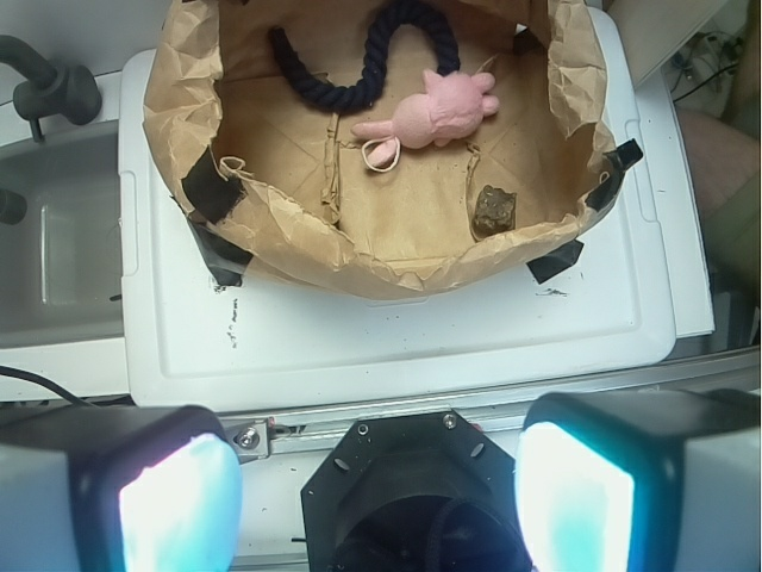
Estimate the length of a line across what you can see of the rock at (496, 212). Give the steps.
True size ≈ 2.8 cm
Edges: (474, 211), (515, 213)
Size in the image = √((515 - 474)² + (213 - 211)²) = 41 px
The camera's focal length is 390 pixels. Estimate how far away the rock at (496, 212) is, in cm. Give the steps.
Distance from the camera = focal length × true size / size in the image = 390 × 2.8 / 41 = 26.6 cm
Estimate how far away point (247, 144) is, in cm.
30.5
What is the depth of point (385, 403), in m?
0.29
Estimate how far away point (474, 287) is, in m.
0.29
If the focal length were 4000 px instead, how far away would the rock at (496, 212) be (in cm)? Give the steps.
Distance from the camera = focal length × true size / size in the image = 4000 × 2.8 / 41 = 273.2 cm
